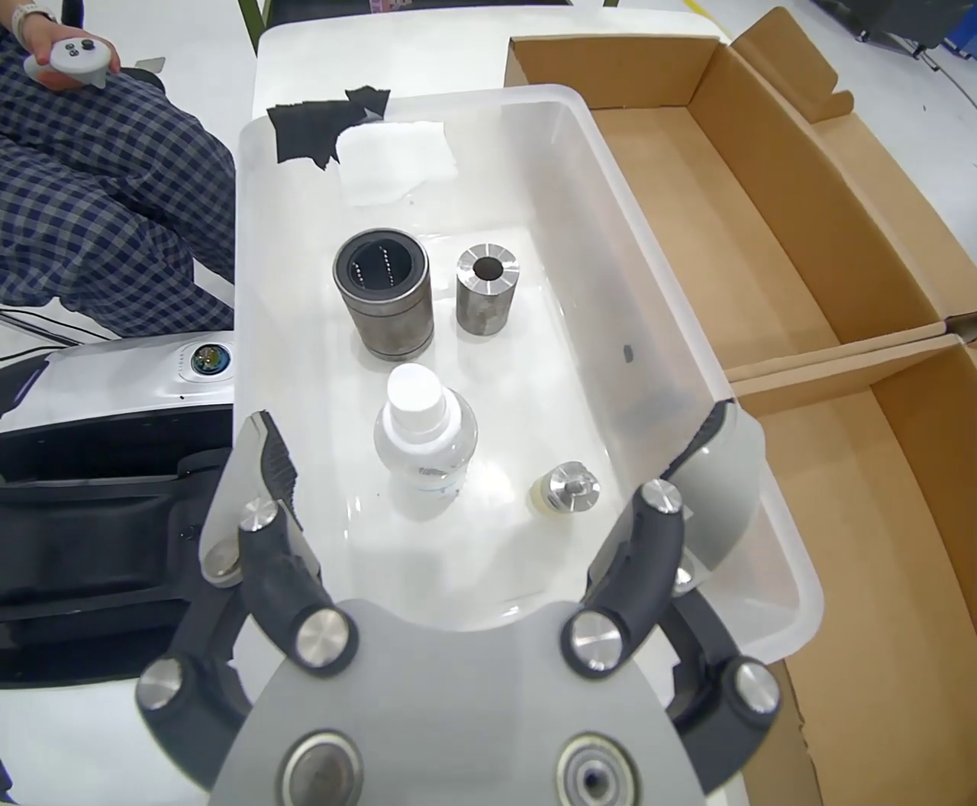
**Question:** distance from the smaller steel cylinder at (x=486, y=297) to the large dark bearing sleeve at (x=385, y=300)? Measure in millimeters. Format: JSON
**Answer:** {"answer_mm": 60}

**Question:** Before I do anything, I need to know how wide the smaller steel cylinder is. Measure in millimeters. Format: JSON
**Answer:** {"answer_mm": 35}

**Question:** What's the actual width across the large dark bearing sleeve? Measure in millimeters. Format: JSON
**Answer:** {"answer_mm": 47}

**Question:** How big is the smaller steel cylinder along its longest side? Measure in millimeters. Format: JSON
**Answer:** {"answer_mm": 60}

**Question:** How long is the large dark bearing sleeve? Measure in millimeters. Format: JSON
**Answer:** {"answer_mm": 77}

